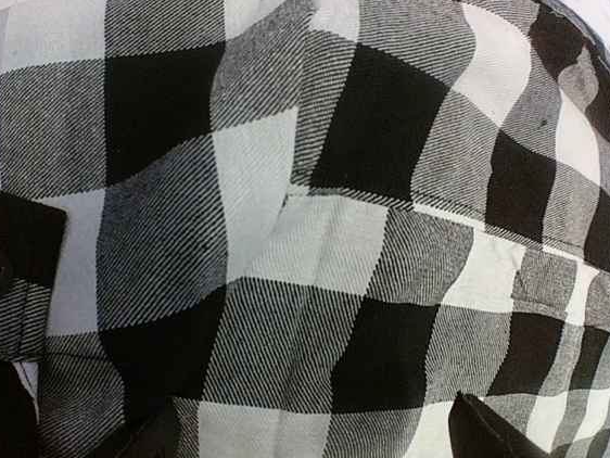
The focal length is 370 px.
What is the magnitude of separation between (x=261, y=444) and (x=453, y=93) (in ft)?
0.423

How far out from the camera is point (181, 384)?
0.315 ft

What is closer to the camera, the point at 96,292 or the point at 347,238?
the point at 96,292

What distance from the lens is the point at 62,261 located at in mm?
85

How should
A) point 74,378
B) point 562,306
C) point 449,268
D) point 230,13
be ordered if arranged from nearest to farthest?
1. point 74,378
2. point 230,13
3. point 449,268
4. point 562,306

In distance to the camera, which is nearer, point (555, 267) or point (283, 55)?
point (283, 55)

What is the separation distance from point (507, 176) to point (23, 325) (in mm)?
168

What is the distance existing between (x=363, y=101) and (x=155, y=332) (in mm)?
78

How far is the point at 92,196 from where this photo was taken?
0.295 ft

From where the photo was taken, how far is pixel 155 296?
0.082 meters

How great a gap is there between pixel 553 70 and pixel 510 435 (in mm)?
151

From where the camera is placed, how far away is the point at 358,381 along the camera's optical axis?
4.46 inches

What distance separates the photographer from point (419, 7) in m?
0.095

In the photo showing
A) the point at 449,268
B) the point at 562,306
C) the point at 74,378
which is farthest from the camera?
the point at 562,306

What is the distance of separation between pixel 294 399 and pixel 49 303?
7.8 centimetres

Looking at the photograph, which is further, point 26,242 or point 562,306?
point 562,306

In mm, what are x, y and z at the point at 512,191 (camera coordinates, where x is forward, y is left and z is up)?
(130, -83, 15)

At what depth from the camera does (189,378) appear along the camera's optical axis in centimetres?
9.8

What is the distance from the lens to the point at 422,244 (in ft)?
0.381

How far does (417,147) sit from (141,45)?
0.090m

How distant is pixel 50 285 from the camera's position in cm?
8.2

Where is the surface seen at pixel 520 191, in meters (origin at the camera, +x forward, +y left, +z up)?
(0.131, -0.088, 0.015)

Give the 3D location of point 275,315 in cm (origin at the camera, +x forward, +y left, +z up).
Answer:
(10.4, 0.9, -2.5)
